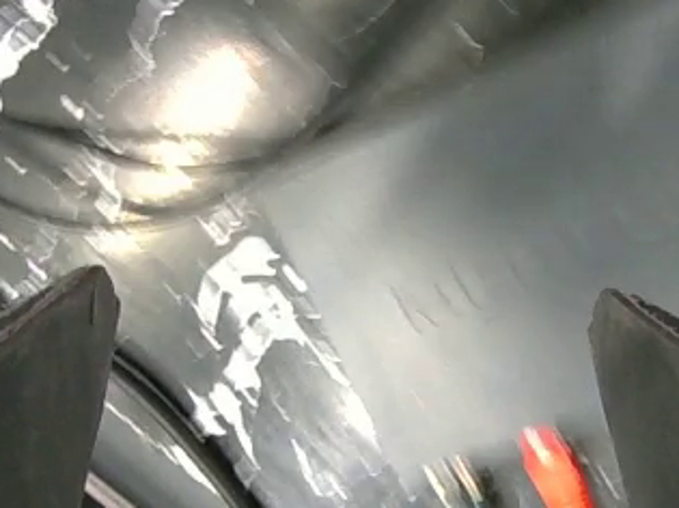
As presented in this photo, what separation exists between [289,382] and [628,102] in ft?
0.450

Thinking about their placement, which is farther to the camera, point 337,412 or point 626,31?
point 337,412

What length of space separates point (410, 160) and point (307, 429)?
0.317ft

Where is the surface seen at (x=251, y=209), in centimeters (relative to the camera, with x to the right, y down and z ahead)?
(-2.8, -1.4, 26.8)

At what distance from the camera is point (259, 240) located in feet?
0.887

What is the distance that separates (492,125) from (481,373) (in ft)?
0.253

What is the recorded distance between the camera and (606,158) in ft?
0.783

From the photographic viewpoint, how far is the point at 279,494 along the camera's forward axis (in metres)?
0.292

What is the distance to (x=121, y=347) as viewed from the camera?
29.2 cm

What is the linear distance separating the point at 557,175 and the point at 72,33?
0.158 m

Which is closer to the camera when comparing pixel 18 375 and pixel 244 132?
pixel 18 375

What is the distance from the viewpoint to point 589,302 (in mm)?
251

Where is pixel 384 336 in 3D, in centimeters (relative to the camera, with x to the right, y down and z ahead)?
(1.4, 2.6, 26.8)

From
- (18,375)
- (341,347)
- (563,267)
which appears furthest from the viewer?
(341,347)

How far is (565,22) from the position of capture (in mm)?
232

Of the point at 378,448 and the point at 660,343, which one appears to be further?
the point at 378,448

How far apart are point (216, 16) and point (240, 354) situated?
109 mm

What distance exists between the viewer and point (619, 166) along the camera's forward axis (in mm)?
239

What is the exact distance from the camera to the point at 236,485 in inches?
11.62

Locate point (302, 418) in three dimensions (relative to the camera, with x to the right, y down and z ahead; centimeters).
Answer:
(-1.2, 5.4, 28.3)

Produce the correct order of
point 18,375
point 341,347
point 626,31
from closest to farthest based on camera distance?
1. point 18,375
2. point 626,31
3. point 341,347

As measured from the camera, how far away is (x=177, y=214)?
275 millimetres

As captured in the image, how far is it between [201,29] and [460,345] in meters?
0.126
